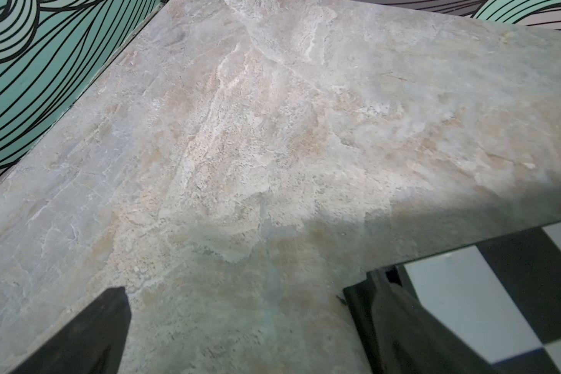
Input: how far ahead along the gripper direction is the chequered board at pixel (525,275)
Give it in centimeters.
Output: 2.0 cm
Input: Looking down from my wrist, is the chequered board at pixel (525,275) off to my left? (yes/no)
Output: no
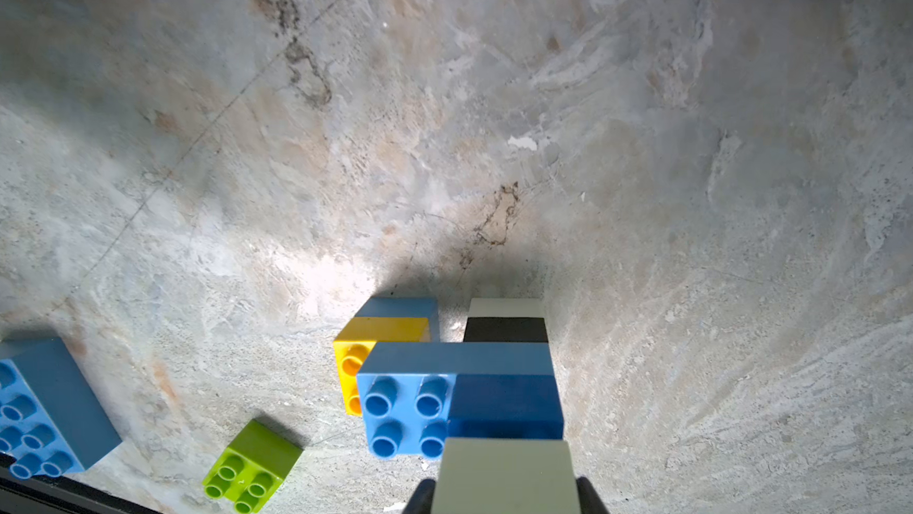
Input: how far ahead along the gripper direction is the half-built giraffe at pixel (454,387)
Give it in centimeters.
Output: 1.9 cm
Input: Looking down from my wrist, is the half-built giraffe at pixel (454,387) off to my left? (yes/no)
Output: yes
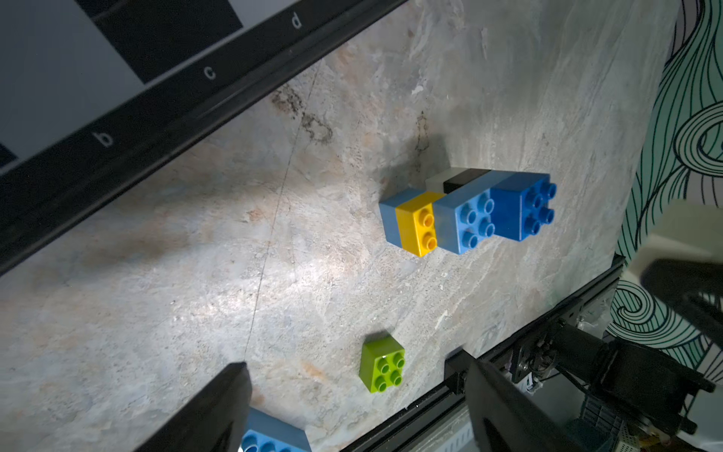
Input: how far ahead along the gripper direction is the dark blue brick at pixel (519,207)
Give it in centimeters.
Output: 7.8 cm
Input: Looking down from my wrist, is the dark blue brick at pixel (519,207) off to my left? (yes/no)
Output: no
